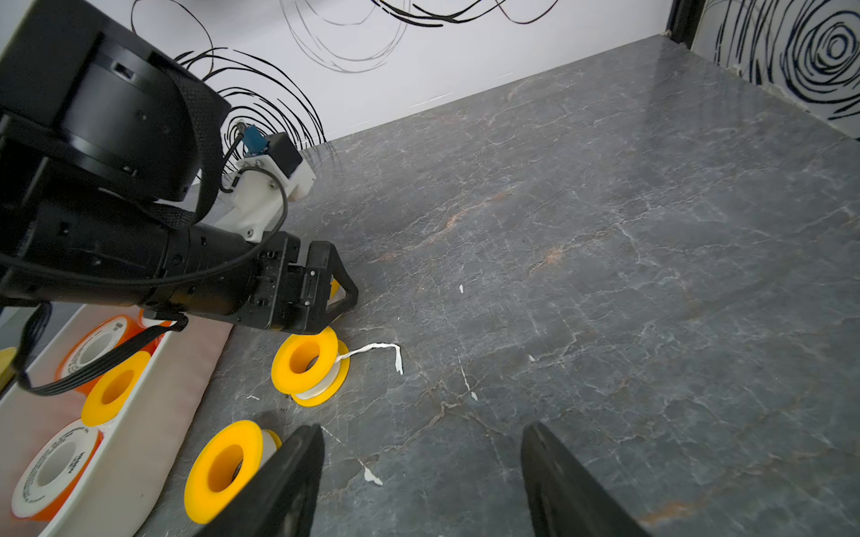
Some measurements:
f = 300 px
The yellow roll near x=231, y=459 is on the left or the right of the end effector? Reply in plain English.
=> The lateral correction needed for the yellow roll near x=231, y=459 is to the left.
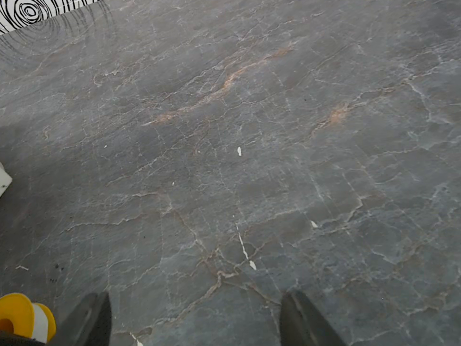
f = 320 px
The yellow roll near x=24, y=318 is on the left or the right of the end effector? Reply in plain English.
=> The lateral correction needed for the yellow roll near x=24, y=318 is to the left.
